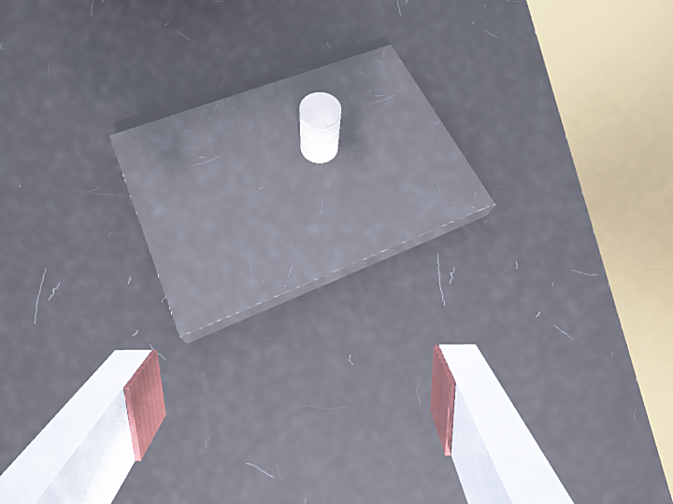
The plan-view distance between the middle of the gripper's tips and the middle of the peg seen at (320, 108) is 6.1 inches.
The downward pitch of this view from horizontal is 68 degrees.
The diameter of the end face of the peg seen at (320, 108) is 0.9 inches.
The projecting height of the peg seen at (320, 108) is 1.4 inches.
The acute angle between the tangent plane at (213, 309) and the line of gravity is 90 degrees.
